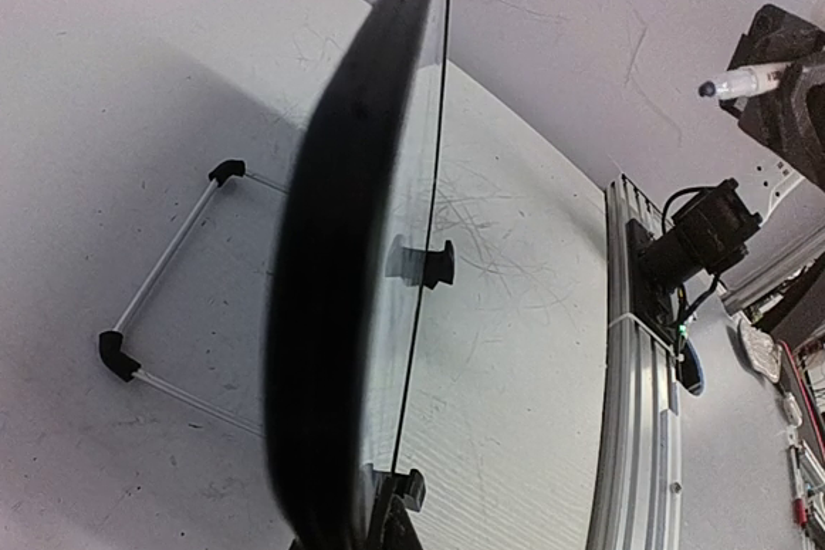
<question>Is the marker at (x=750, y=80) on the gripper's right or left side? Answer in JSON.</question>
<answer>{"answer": "right"}</answer>
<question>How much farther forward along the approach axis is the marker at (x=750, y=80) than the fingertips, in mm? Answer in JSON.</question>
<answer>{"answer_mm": 64}</answer>
